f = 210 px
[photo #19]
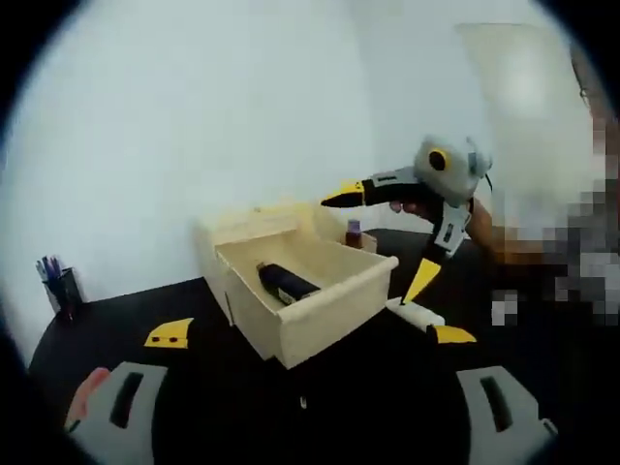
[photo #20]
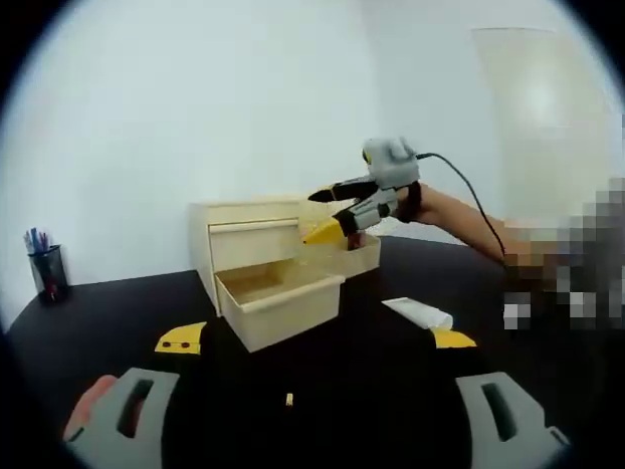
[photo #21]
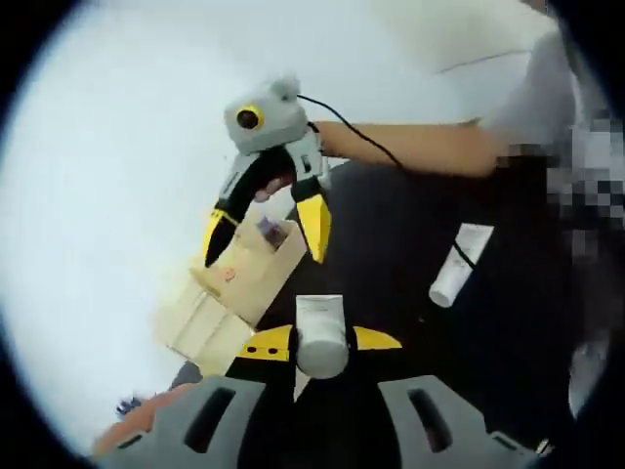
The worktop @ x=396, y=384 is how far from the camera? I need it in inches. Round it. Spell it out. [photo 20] Five inches
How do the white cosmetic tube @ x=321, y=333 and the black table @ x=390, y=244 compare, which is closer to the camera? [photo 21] The white cosmetic tube
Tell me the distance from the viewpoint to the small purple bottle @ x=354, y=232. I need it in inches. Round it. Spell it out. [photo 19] Eighteen inches
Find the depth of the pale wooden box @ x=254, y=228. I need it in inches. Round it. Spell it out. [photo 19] Ten inches
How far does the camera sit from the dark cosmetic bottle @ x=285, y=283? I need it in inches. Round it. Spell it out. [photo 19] Eight inches
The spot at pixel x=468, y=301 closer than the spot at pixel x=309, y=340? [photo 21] Nope
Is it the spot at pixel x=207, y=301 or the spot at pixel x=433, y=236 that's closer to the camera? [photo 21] The spot at pixel x=433, y=236
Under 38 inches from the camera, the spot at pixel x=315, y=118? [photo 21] Yep
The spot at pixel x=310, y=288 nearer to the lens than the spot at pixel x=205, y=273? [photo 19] Yep
